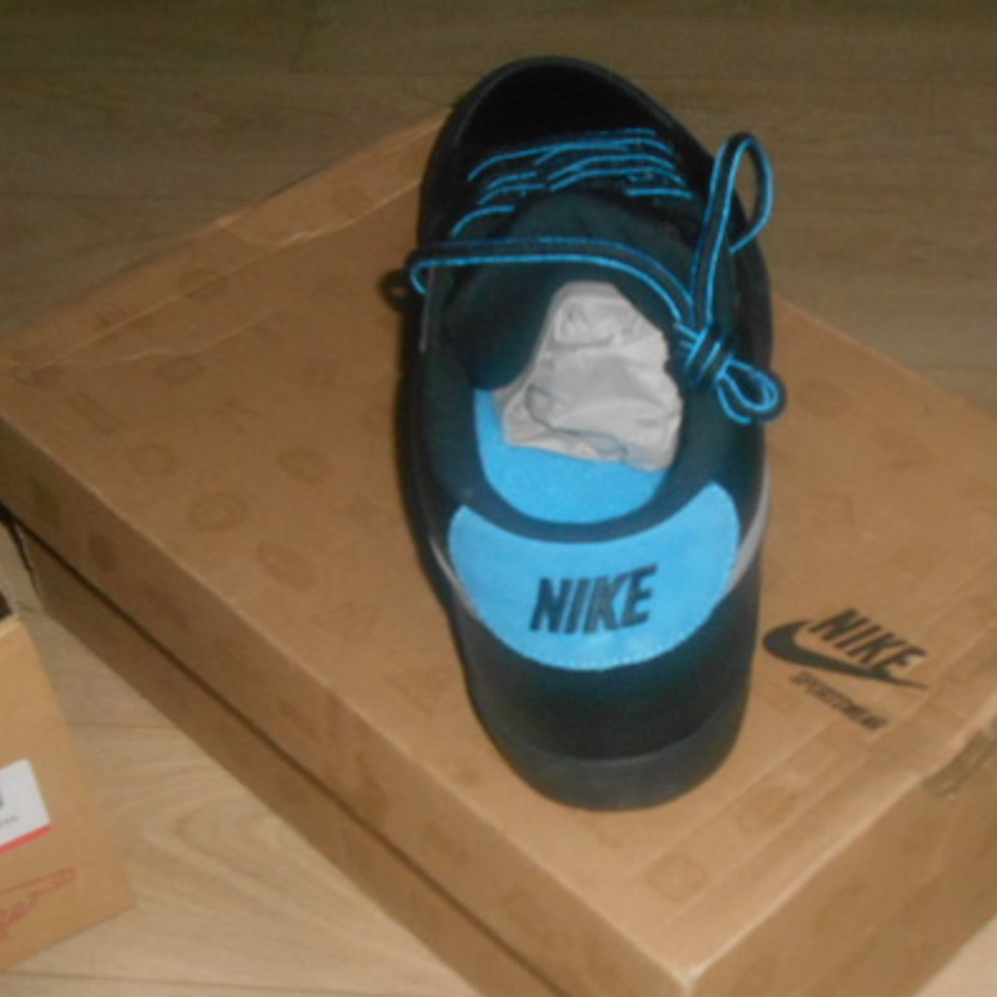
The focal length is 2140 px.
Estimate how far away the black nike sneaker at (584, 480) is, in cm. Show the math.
Edges: (560, 56), (594, 811)
Physical size across the view ≈ 22.6 cm
Apparent size = √((594 - 560)² + (811 - 56)²) = 756 px
Distance = focal length × physical size / apparent size = 2140 × 22.6 / 756 = 64.0 cm
